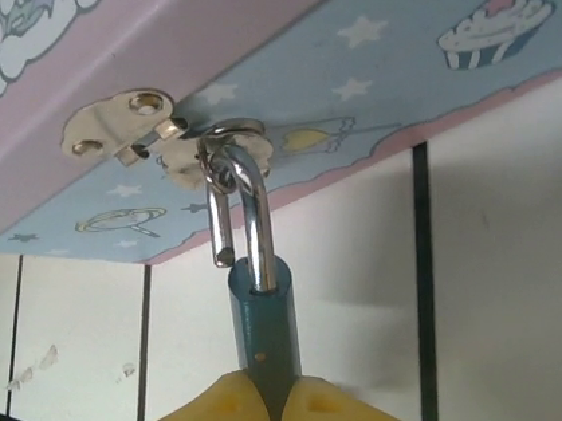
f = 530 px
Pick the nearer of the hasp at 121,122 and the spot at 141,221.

hasp at 121,122

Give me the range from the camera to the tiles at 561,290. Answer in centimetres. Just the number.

9.7

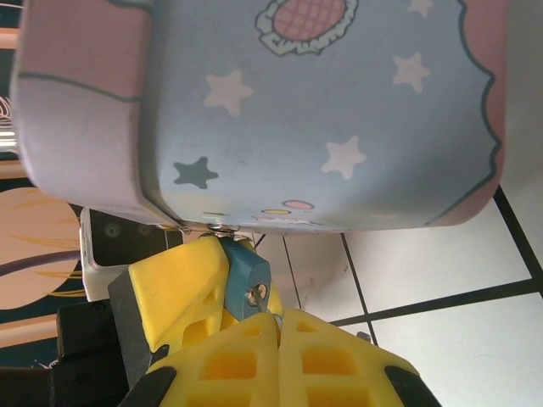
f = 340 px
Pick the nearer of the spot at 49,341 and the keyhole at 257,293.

keyhole at 257,293

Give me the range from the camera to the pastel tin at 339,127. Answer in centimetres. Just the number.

5.7

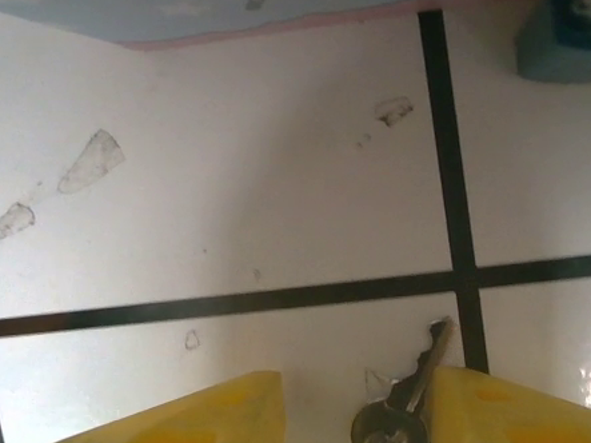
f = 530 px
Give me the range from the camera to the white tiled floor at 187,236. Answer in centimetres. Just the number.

9.9

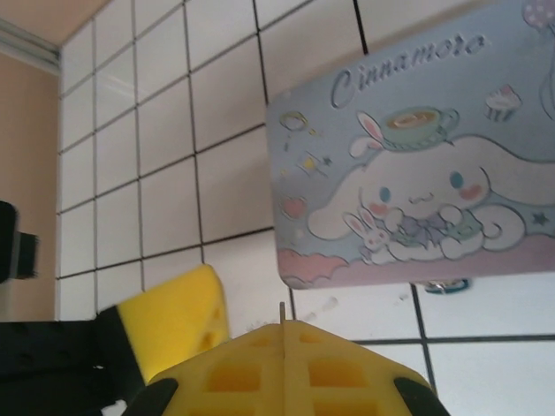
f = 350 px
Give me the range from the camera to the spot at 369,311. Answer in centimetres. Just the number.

25.6

